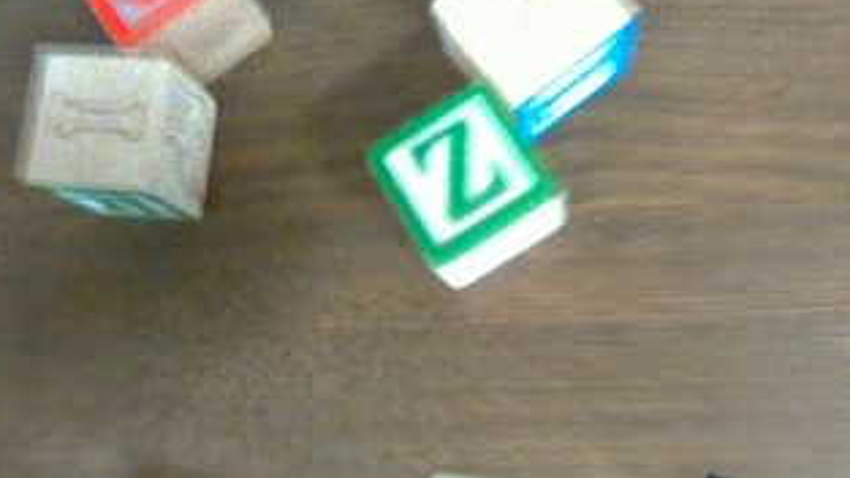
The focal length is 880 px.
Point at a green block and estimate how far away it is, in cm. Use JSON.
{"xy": [471, 188], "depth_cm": 18.3}
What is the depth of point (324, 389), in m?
0.211
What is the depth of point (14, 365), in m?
0.220
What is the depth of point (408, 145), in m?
0.186
